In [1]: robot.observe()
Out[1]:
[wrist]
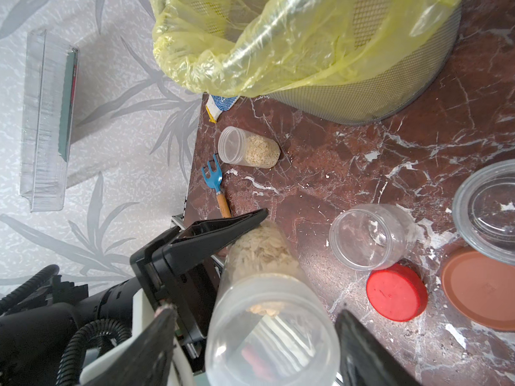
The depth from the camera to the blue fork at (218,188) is 60 centimeters.
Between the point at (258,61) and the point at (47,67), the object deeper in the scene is the point at (47,67).
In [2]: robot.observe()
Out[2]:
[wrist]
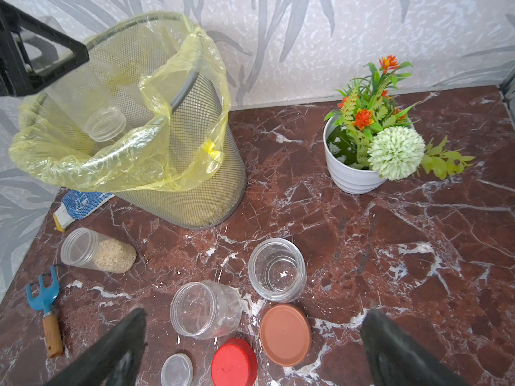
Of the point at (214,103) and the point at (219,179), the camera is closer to the point at (214,103).
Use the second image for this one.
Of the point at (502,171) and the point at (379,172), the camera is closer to the point at (379,172).
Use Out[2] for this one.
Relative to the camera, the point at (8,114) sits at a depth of 60 centimeters.
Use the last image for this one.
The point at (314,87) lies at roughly 56 centimeters from the camera.
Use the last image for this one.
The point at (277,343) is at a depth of 35 centimeters.
